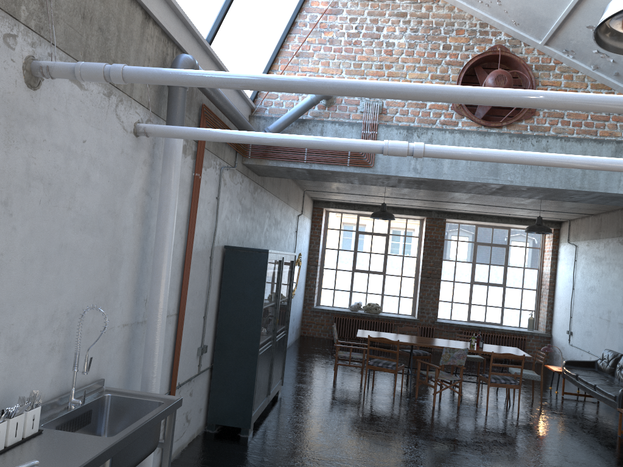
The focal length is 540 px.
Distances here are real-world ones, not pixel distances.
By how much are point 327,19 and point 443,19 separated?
1548 mm

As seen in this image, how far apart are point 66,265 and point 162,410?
1.11 meters

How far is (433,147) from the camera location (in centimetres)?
385

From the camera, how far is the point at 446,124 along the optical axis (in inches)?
280

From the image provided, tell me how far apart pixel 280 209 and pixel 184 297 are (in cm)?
517

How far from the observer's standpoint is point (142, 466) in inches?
166

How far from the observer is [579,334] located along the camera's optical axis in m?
12.7

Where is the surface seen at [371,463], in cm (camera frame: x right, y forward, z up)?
(68, 610, -260)

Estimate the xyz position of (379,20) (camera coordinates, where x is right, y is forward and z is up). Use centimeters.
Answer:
(93, 729, 287)

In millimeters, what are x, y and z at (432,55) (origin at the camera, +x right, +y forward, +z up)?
(1608, 7184, 2370)

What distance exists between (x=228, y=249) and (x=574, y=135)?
463 centimetres

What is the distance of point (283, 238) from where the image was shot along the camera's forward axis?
11.1 metres

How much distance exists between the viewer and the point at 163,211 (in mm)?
4295

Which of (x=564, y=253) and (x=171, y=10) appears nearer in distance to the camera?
(x=171, y=10)

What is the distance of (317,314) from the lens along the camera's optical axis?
1541cm

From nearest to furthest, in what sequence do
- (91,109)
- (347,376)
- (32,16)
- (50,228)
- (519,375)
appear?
1. (32,16)
2. (50,228)
3. (91,109)
4. (519,375)
5. (347,376)

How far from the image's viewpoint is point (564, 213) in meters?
12.9

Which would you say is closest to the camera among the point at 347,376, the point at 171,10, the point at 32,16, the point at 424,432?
the point at 32,16

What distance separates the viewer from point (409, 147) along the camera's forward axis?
387 centimetres

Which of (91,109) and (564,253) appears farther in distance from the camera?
(564,253)

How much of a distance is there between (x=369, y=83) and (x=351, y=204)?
41.9ft

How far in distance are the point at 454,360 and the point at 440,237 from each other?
6.59m

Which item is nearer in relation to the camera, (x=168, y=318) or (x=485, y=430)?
(x=168, y=318)
